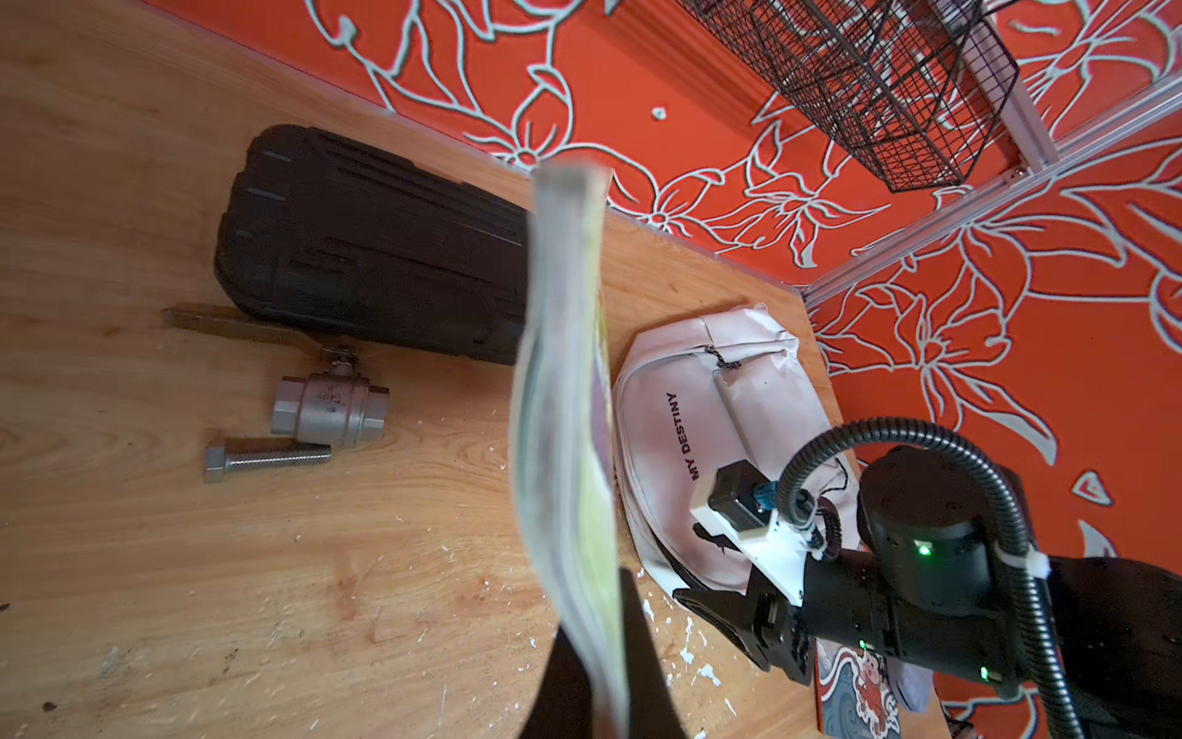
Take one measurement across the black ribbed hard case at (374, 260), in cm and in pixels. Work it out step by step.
True span ≈ 14.6 cm
Edge pixels: (357, 338), (397, 155)
Apparent span = √((397 − 357)² + (338 − 155)²) = 187 px
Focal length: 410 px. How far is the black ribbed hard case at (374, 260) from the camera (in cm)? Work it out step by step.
Distance from the camera = focal length × true span ÷ apparent span = 410 × 14.6 ÷ 187 = 32.0 cm
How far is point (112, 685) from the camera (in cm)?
20.8
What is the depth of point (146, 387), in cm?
25.6
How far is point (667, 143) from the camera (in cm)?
55.2
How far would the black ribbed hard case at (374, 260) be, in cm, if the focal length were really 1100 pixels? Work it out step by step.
Distance from the camera = focal length × true span ÷ apparent span = 1100 × 14.6 ÷ 187 = 85.9 cm
